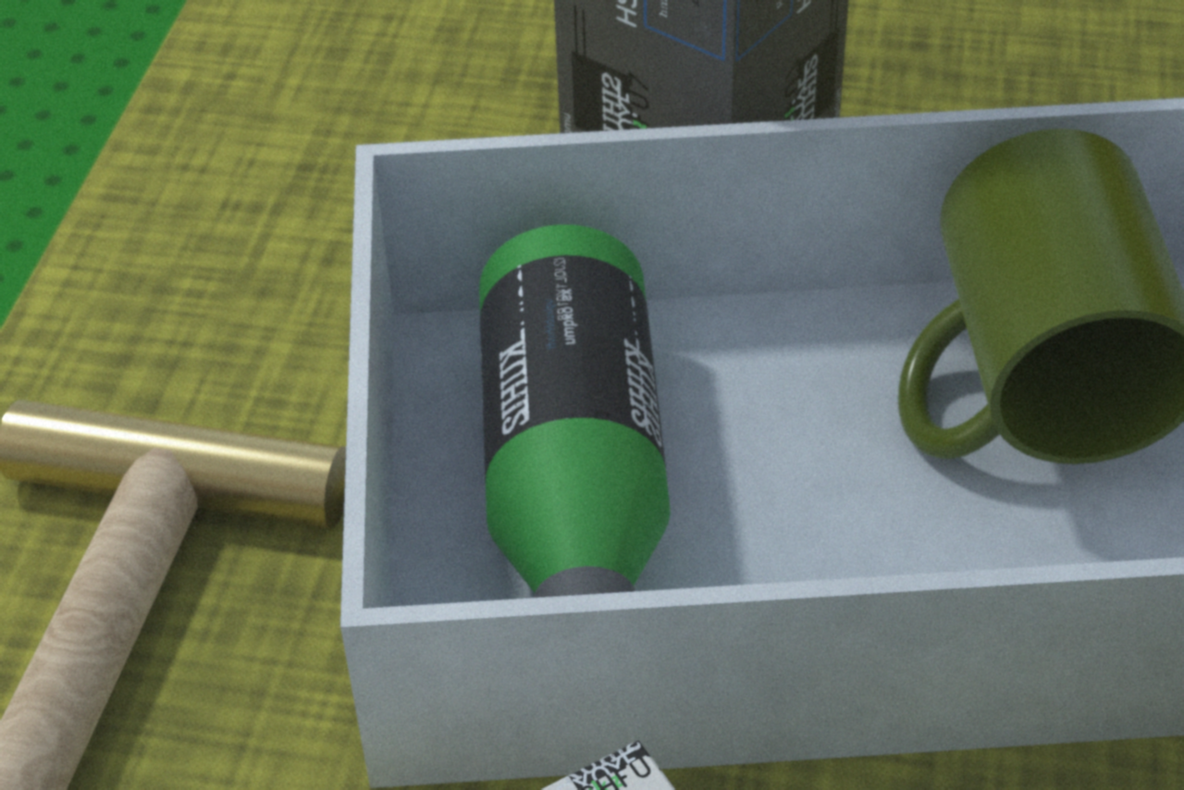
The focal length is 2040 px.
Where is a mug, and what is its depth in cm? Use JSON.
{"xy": [1040, 277], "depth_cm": 60.8}
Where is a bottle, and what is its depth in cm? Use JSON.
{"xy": [571, 412], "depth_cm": 60.7}
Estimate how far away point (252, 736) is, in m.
0.599
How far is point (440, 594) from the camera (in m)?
0.631
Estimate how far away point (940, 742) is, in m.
0.586
